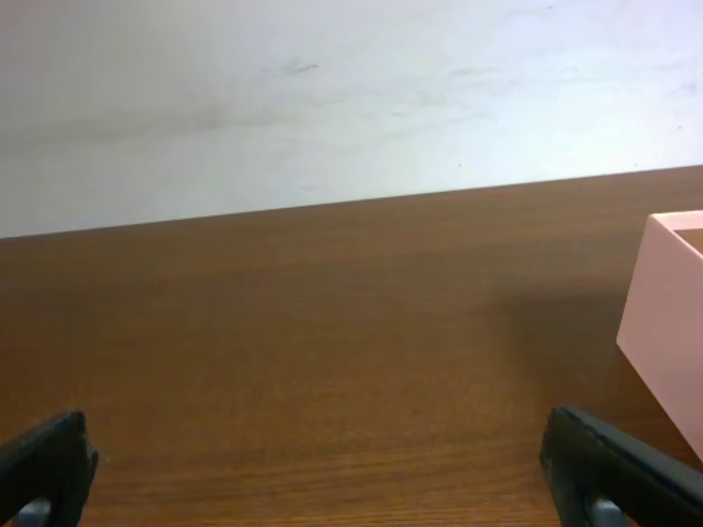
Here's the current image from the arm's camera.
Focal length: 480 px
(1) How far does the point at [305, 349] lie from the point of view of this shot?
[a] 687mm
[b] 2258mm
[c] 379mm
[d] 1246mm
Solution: c
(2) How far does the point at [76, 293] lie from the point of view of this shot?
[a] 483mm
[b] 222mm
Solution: a
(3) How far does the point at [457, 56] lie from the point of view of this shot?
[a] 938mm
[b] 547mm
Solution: b
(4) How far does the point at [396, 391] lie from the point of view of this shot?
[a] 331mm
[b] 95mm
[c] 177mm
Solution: a
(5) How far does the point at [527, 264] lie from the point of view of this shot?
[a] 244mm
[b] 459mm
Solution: b
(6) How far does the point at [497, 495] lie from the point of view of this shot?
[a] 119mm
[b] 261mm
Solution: b
